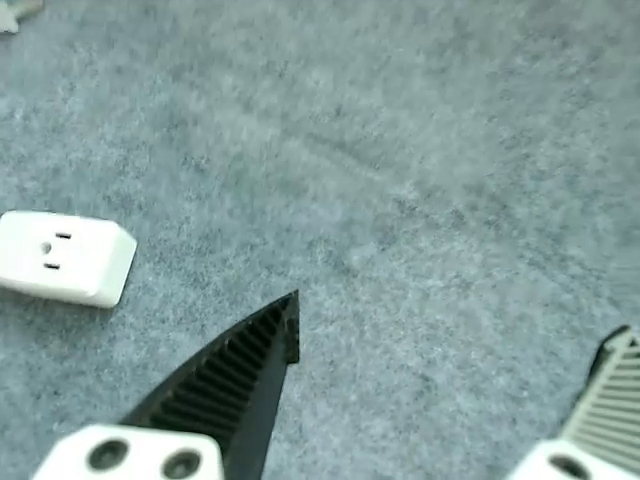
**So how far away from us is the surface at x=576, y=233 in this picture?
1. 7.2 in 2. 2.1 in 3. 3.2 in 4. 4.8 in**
1.

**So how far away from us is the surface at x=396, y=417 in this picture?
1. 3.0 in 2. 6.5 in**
2.

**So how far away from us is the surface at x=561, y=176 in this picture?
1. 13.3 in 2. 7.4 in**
2.

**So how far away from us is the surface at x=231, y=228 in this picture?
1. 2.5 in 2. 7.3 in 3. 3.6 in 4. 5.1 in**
2.

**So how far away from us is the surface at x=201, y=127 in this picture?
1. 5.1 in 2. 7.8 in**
2.

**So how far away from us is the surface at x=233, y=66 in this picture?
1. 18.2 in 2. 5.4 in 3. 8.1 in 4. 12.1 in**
3.

